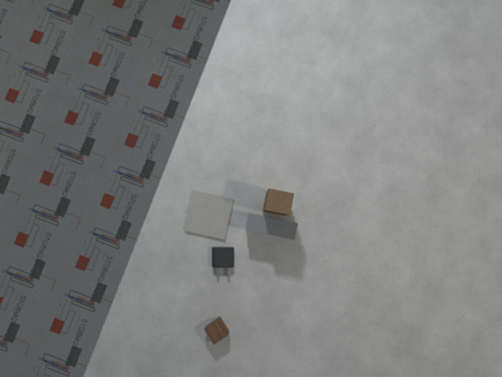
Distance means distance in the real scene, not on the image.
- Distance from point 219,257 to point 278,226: 12 cm
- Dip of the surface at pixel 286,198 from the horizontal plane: 0 deg
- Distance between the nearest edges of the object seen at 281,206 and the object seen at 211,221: 6 cm
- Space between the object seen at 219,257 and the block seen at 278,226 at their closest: 4 cm
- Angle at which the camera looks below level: 86 deg
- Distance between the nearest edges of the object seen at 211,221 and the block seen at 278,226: 3 cm
